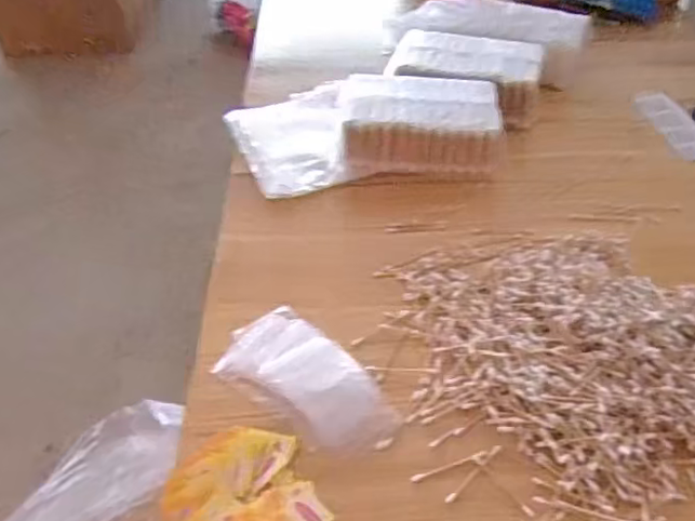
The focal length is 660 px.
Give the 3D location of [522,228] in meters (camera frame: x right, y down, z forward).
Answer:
(0.198, -0.036, 0.730)

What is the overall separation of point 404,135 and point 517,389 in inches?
13.54

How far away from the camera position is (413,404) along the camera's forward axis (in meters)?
0.599

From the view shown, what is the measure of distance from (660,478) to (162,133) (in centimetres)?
182.1

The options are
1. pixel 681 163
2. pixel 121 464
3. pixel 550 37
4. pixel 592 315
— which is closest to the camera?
pixel 592 315

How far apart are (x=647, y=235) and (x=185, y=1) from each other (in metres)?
1.720

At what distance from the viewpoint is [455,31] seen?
36.53 inches

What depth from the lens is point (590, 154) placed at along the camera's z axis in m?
0.799

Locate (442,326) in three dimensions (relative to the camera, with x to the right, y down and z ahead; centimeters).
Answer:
(9.4, 6.6, 64.5)

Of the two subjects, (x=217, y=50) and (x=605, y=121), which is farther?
(x=217, y=50)

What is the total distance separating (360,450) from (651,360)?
26.9cm

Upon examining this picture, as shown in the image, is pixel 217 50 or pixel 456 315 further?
pixel 217 50

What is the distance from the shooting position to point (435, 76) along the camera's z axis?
848 mm

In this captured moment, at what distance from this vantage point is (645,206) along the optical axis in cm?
73.7

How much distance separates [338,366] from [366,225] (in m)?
0.190

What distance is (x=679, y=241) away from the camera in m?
0.696

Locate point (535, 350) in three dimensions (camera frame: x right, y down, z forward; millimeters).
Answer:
(175, 84, 601)

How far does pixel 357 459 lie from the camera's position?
568 millimetres

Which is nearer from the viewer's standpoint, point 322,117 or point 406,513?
point 406,513

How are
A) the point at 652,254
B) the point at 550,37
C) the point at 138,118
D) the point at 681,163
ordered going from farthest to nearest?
the point at 138,118 > the point at 550,37 > the point at 681,163 > the point at 652,254

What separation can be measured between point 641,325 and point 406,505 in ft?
0.878

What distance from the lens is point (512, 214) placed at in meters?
0.745

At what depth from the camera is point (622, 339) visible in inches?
22.79
